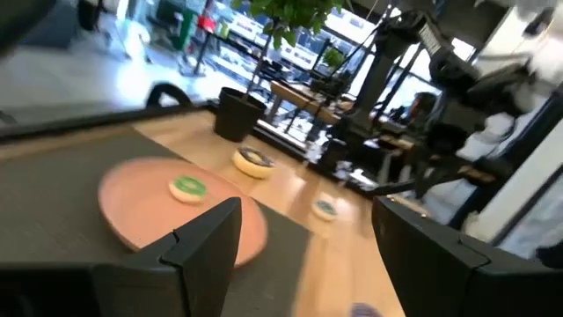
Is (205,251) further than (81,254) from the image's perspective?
No

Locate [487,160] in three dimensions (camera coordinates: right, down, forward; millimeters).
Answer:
(294, -2, 407)

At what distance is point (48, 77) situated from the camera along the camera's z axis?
97.56 inches

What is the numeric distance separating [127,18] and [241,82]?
7.368ft

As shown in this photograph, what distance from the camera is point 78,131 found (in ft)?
1.338

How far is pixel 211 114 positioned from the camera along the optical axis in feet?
2.540

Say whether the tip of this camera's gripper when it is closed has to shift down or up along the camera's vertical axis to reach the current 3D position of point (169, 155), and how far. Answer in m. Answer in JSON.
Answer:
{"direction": "up", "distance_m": 0.030}

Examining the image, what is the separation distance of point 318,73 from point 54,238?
9.462 ft

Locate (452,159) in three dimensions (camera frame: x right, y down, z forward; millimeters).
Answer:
(250, -3, 418)

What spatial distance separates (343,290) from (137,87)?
350.7cm

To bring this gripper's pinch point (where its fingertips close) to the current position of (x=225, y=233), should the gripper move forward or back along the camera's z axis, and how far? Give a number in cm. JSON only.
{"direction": "back", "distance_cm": 2.4}

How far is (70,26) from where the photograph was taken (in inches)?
124.96

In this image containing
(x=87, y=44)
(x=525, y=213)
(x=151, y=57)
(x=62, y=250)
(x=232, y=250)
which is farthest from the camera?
(x=151, y=57)

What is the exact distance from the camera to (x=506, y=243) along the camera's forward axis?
287.0 centimetres

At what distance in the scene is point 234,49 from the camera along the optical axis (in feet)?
12.454

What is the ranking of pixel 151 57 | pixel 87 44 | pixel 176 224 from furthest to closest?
1. pixel 151 57
2. pixel 87 44
3. pixel 176 224

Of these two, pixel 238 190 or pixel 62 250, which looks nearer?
pixel 62 250

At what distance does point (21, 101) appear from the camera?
1.982m

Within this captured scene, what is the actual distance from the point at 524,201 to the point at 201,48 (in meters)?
4.247

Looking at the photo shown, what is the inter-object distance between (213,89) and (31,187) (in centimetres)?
367.5

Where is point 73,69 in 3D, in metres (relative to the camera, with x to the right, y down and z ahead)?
(-2.146, -0.946, 2.879)

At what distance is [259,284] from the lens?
31.9 cm

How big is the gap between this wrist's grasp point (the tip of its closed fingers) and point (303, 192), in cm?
49.5

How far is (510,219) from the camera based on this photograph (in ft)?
9.227

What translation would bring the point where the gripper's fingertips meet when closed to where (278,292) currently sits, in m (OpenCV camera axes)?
(-0.016, 0.129, 0.212)

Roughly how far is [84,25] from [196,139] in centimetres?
395.4
